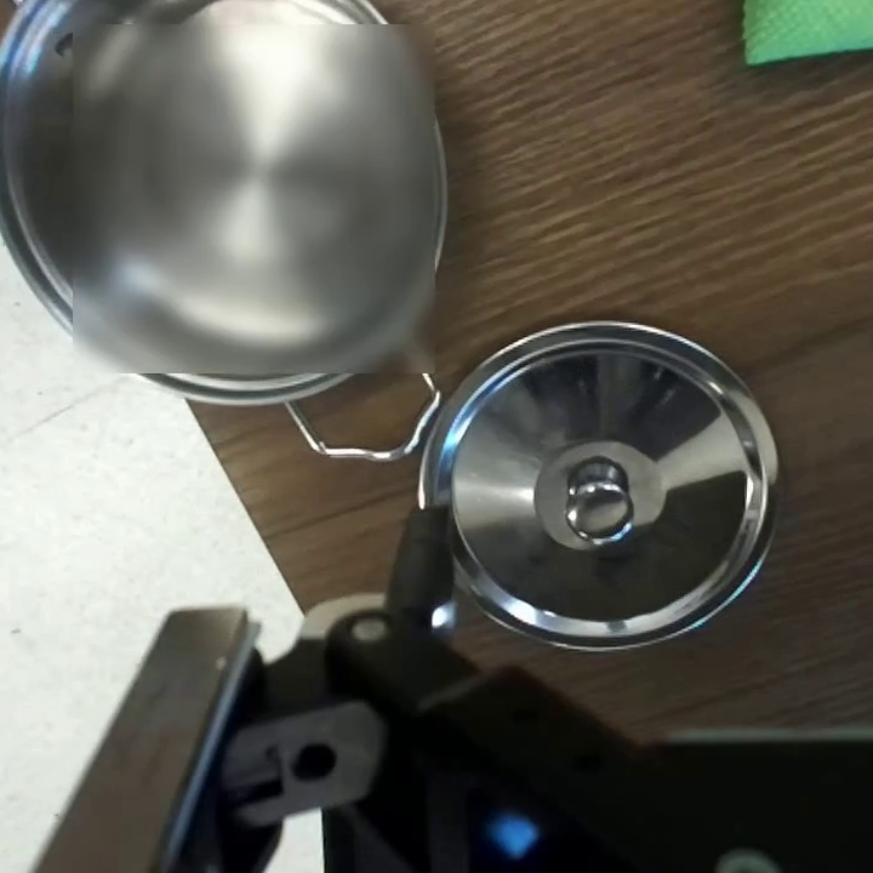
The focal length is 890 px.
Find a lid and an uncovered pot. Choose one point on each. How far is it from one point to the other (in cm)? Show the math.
Lid: pixel (609, 577), depth ≈ 25.1 cm
Uncovered pot: pixel (257, 218), depth ≈ 22.1 cm
Gap across the image ≈ 13.0 cm
Depth gap = 25.1 - 22.1 = 3.0 cm
Straight-line distance = √(gap across the image² + depth gap²) = √(13.0² + 3.0²) = 13.3 cm
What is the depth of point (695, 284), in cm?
22.3
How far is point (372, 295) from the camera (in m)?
0.222
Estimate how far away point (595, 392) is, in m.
0.232
